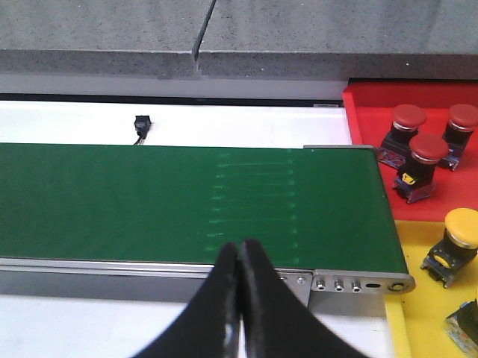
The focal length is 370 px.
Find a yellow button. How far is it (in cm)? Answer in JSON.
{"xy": [461, 225], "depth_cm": 31.6}
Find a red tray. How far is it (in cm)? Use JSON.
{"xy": [373, 112], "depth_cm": 55.2}
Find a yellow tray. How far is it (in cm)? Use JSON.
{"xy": [419, 299], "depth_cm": 35.1}
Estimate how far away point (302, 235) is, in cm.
32.5
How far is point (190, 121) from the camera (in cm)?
55.8
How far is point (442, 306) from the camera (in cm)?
34.5
